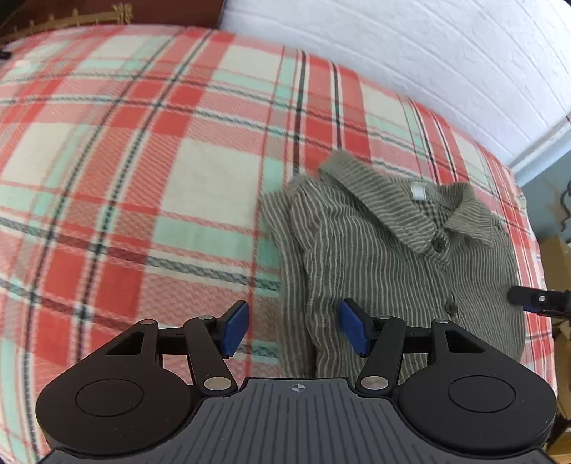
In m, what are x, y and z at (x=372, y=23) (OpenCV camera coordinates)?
(0.134, -0.379, 0.331)

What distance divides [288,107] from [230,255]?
19.5 cm

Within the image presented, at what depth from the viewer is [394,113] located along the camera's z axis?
0.358 meters

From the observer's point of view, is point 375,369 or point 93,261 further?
point 93,261

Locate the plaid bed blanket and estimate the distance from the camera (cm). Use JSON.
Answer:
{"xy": [142, 178], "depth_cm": 19.3}

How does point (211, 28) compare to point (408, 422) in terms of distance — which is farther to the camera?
point (211, 28)

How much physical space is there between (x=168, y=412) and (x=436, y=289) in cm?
21.4

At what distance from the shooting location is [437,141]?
37.3 centimetres

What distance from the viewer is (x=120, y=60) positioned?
9.31 inches

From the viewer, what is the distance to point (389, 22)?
323 millimetres

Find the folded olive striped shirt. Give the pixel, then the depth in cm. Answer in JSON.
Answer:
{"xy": [392, 257], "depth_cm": 19.1}

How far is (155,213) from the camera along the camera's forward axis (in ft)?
0.613

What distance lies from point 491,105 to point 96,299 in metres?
0.739

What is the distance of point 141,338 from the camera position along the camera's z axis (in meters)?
0.082

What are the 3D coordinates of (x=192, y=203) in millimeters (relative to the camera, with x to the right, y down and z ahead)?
(-82, -31, 201)

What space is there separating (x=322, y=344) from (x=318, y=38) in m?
0.476

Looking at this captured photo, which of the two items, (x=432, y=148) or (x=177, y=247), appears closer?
(x=177, y=247)

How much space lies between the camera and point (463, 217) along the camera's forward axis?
22.5 centimetres

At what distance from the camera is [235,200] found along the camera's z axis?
217 mm
